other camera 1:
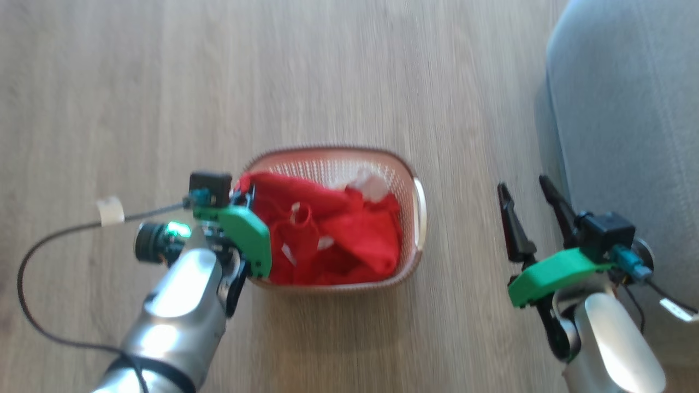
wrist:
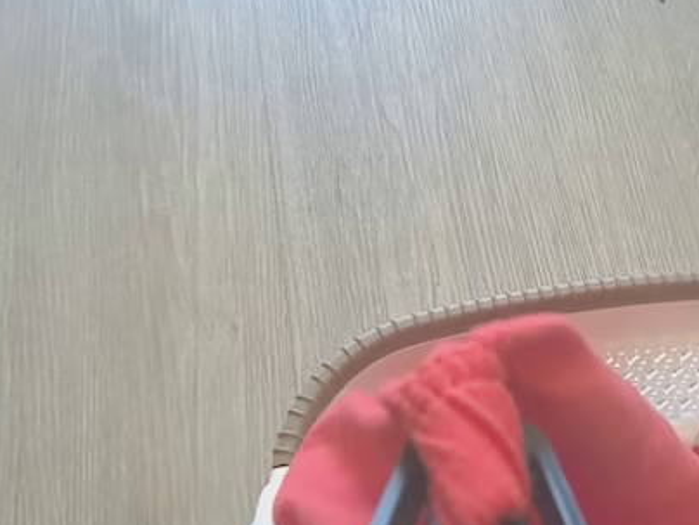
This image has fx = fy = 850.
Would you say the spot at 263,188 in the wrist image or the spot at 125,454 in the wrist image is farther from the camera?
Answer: the spot at 263,188 in the wrist image
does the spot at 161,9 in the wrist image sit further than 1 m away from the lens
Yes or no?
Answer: no
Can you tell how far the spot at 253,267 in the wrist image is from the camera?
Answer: 0.554 m
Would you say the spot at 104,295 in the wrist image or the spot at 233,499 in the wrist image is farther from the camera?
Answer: the spot at 104,295 in the wrist image
